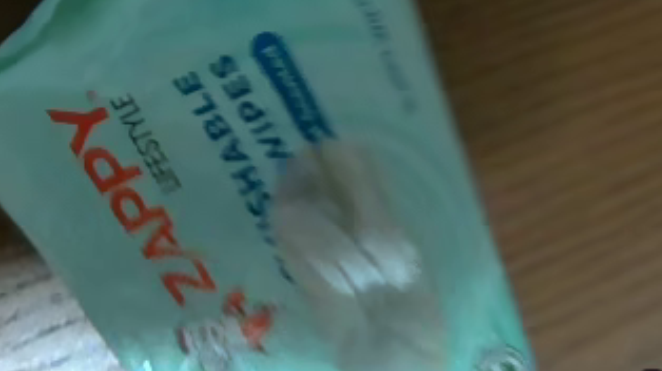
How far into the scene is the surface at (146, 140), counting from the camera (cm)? 9.3 centimetres
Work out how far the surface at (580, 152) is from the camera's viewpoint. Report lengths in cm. 16.0 centimetres
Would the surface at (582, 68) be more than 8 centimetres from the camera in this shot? yes
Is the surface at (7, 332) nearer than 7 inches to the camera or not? yes
